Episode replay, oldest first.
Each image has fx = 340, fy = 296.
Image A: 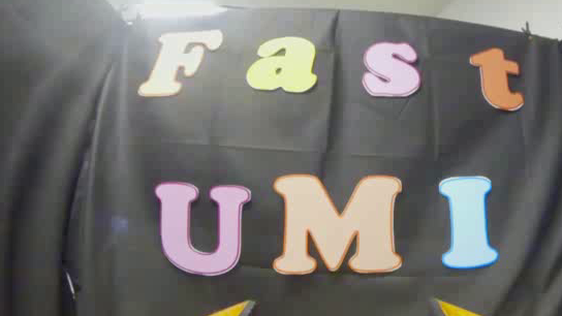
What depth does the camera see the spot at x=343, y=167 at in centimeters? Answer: 96.1 cm
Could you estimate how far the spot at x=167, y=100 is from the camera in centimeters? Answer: 112.6 cm
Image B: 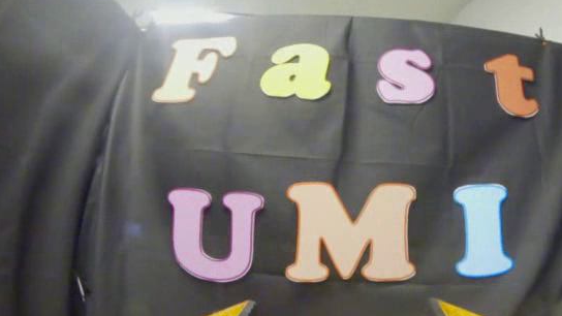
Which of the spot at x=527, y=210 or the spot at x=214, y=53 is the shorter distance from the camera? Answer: The spot at x=527, y=210
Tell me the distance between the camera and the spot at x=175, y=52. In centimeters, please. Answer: 126.7 cm
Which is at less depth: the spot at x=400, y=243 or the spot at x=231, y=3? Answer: The spot at x=400, y=243
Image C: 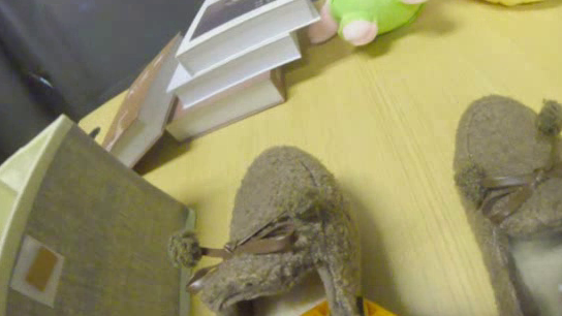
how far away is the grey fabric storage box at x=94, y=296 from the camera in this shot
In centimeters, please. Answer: 18.8 cm
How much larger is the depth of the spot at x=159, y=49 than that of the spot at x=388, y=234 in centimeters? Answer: 55.8 cm
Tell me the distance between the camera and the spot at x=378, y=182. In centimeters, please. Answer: 27.6 cm
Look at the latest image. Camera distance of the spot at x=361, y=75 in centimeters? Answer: 37.4 cm
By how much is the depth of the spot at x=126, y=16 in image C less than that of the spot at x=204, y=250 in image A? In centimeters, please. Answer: 21.6 cm
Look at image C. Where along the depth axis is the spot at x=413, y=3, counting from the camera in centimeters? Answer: 33.4 cm
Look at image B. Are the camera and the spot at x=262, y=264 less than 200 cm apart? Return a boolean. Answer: True
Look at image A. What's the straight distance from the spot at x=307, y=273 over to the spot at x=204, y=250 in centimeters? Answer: 30.7 cm
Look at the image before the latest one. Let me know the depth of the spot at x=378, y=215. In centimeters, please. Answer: 88.6 cm
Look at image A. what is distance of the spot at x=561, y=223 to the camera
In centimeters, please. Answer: 77.3 cm
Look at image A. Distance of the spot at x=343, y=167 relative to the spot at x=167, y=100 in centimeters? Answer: 65.8 cm
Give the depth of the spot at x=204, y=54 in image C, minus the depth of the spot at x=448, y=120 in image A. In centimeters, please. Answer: -59.3 cm
